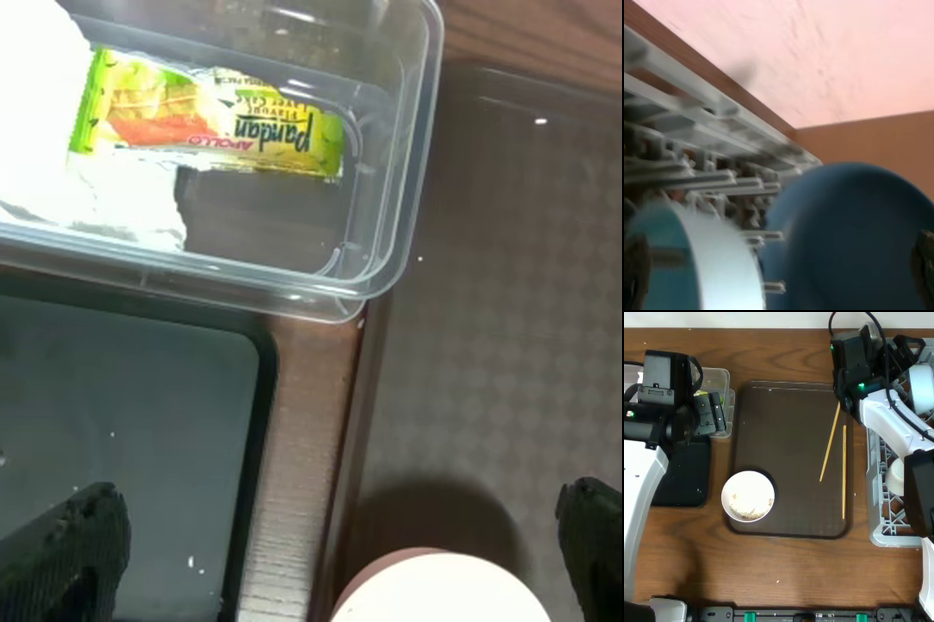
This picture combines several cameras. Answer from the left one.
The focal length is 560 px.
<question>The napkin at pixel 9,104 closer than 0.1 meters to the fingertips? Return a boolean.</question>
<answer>false</answer>
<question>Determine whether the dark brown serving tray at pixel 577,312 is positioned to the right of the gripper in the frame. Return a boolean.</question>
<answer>true</answer>
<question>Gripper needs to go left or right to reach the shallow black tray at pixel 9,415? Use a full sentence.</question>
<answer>Relative to the end effector, the shallow black tray at pixel 9,415 falls on the left.</answer>
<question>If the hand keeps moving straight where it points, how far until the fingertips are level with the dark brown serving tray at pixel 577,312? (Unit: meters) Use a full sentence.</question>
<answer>Along where the gripper points, the separation between its tips and the dark brown serving tray at pixel 577,312 is 0.230 meters.</answer>
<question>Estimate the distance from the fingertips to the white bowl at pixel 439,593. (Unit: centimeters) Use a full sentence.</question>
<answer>From the fingertips, the distance to the white bowl at pixel 439,593 comes to 20.8 centimeters.</answer>
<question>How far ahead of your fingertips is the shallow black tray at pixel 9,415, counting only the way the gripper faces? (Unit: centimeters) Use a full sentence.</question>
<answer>For the fingertips to be even with the shallow black tray at pixel 9,415, the arm must advance 16.6 centimeters.</answer>
